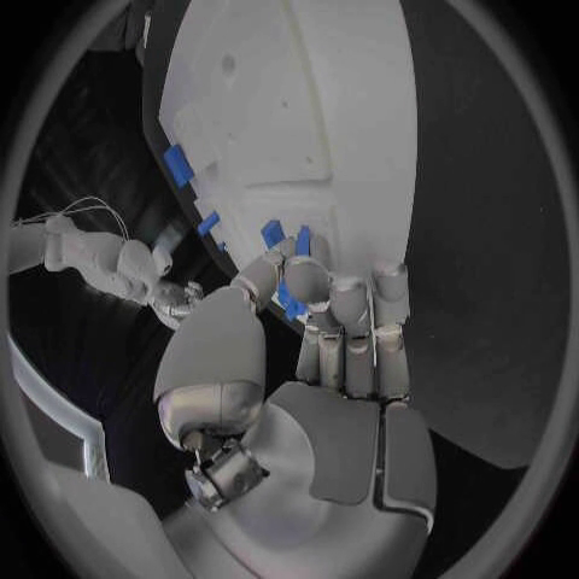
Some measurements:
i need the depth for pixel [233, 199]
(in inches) 7.8
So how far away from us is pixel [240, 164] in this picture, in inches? 5.4
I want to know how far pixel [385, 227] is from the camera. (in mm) 96
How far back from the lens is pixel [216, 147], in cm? 14.6
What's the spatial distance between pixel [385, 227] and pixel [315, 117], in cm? 7.0
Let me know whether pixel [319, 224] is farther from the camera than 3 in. yes
